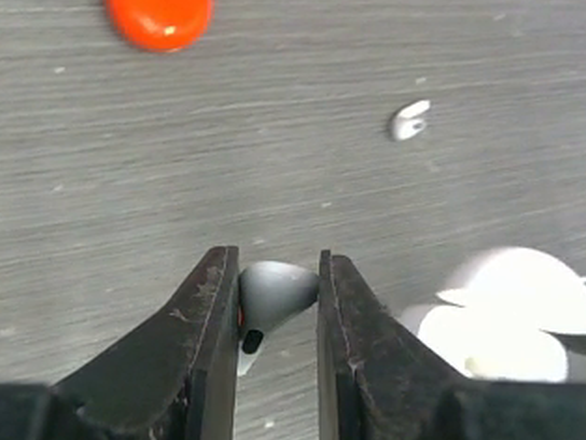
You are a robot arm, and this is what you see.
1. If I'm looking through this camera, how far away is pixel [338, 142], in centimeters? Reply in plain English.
The range from the camera to pixel [338, 142] is 39.1 centimeters.
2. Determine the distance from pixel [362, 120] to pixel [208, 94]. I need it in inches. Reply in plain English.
The actual distance between pixel [362, 120] and pixel [208, 94] is close to 3.7 inches.
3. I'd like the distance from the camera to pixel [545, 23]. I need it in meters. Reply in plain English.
The range from the camera to pixel [545, 23] is 0.491 meters.
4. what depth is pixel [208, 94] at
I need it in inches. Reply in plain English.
From the viewpoint of this photo, pixel [208, 94] is 13.9 inches away.
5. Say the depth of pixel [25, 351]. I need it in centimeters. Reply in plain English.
In this image, the depth of pixel [25, 351] is roughly 29.7 centimeters.
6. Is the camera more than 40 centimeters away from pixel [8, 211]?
No
